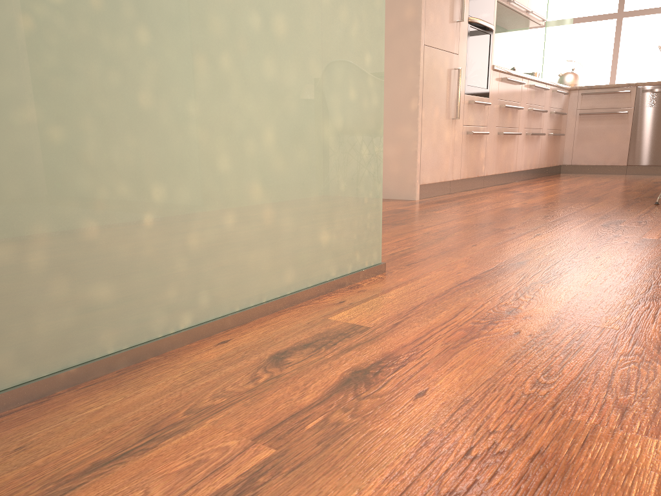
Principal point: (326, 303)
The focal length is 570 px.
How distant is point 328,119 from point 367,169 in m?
0.21

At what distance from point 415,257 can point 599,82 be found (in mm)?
10475

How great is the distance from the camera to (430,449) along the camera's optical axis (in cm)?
67

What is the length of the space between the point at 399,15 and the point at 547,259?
2256mm

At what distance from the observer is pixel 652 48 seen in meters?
9.76

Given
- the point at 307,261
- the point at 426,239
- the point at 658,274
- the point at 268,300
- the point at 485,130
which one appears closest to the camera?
the point at 268,300

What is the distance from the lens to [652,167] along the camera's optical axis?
228 inches

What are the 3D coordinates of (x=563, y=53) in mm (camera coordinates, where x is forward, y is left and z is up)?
(8220, -3420, 3597)

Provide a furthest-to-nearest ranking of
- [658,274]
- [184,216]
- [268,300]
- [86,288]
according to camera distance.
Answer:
[658,274], [268,300], [184,216], [86,288]

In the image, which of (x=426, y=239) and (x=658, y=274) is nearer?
(x=658, y=274)

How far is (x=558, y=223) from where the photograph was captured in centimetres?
251

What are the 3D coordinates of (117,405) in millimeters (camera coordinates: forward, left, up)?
(797, 292, -143)

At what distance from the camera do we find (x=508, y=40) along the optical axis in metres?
6.33

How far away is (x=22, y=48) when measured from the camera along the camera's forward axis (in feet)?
2.43

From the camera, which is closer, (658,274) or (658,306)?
(658,306)

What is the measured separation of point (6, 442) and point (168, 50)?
2.08 ft

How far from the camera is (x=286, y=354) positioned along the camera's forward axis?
3.22 feet

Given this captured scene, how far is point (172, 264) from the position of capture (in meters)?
0.99

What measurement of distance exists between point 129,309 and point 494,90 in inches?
161

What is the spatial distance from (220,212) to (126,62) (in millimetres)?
299

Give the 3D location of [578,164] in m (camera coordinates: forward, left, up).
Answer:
(6.17, -2.73, 1.51)

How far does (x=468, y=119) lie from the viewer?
402 centimetres

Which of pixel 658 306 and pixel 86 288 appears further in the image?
pixel 658 306
